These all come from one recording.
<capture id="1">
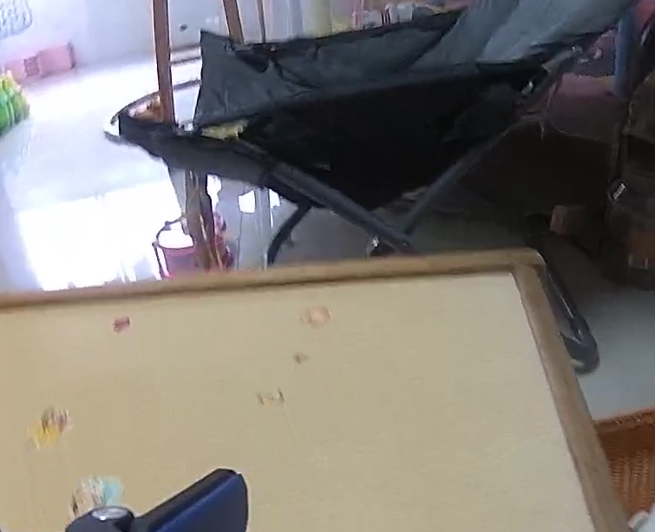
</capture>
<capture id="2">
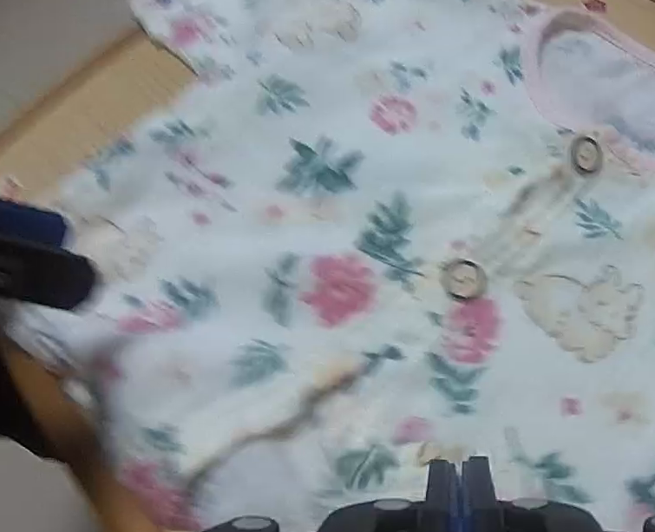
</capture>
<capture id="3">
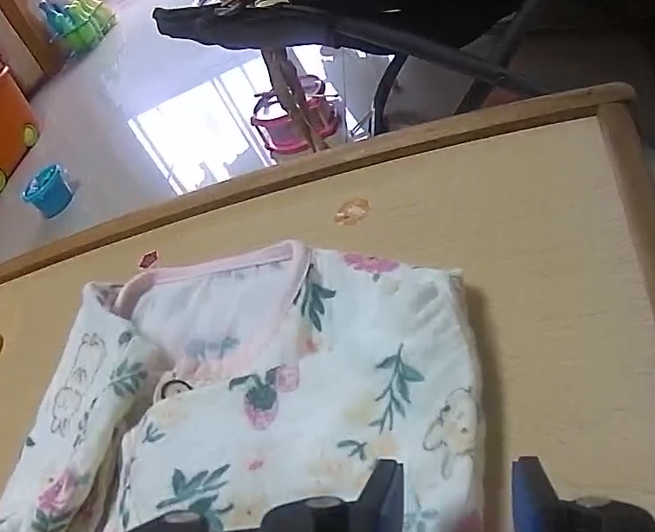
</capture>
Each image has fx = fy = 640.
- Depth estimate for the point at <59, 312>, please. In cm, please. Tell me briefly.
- It's 40.0 centimetres away.
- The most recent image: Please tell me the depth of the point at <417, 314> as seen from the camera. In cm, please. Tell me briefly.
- The camera is 23.1 centimetres from the point at <417, 314>.
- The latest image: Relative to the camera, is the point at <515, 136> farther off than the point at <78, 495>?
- yep
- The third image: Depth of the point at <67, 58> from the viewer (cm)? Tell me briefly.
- It's 298.9 centimetres away.
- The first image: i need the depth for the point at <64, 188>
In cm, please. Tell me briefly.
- The point at <64, 188> sits about 207.9 centimetres away.
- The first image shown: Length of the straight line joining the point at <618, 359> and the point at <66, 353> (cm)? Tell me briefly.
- It comes to 90.6 centimetres.
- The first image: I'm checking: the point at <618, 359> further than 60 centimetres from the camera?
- yep
